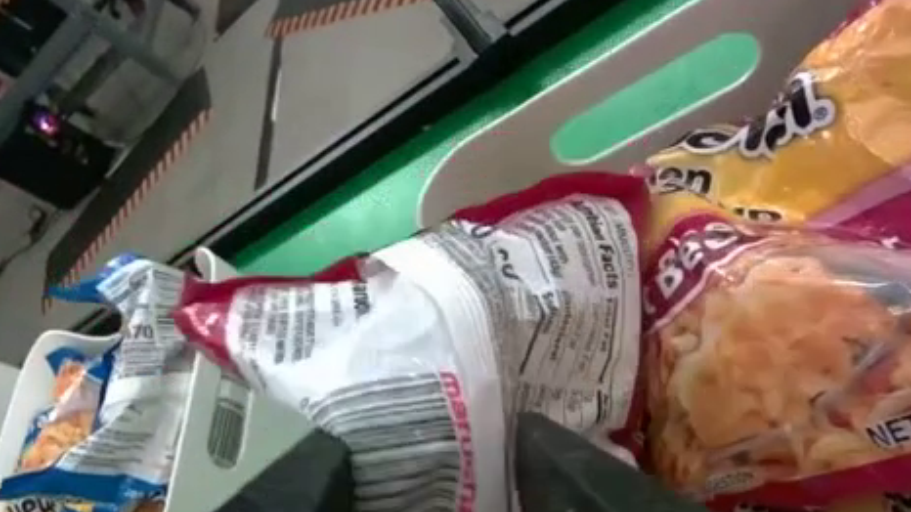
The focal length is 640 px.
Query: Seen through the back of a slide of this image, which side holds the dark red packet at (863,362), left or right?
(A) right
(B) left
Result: B
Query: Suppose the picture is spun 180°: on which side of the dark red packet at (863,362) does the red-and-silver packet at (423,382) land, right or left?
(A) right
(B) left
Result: A
